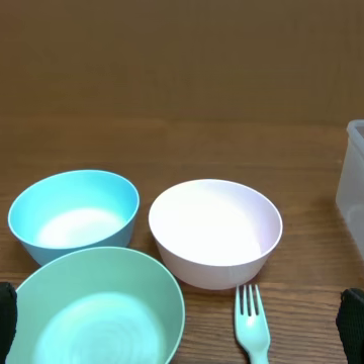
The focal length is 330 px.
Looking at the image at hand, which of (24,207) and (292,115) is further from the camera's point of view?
(292,115)

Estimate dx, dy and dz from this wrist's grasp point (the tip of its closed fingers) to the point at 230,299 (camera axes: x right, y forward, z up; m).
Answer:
(0.042, 0.181, -0.065)

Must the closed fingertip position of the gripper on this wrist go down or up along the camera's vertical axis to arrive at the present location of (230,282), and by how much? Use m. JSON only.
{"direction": "down", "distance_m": 0.047}

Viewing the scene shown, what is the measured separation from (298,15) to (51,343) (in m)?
0.53

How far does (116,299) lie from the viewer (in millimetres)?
267

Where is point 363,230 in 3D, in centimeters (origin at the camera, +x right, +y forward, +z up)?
(17.5, 31.5, -4.6)

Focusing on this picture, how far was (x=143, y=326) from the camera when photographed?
0.25 metres

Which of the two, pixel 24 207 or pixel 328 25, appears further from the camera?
pixel 328 25

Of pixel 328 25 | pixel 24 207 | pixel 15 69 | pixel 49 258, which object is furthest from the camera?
pixel 15 69

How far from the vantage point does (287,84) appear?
1.821ft

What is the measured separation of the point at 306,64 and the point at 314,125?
11.0 cm

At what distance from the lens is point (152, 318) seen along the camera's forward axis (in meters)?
0.25

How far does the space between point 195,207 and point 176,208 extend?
24mm

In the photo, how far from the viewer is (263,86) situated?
1.834 ft

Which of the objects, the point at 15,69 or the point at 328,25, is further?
the point at 15,69

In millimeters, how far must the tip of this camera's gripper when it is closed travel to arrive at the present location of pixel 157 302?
165

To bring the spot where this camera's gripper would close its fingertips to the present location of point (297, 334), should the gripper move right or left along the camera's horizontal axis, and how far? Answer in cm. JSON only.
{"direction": "right", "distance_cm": 9.1}

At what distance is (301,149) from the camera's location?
0.51 metres

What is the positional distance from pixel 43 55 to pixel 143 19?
18.0cm

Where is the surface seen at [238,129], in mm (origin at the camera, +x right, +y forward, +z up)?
(99, 570, 92)

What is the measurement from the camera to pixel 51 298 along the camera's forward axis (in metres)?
0.25

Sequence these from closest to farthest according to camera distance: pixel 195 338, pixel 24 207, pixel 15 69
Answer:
pixel 195 338, pixel 24 207, pixel 15 69

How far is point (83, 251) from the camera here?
257 millimetres

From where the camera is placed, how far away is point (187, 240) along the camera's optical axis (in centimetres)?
33.3

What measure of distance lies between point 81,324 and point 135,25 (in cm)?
44.4

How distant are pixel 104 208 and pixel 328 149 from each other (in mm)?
356

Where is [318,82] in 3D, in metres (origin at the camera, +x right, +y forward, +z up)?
(0.230, 0.551, 0.167)
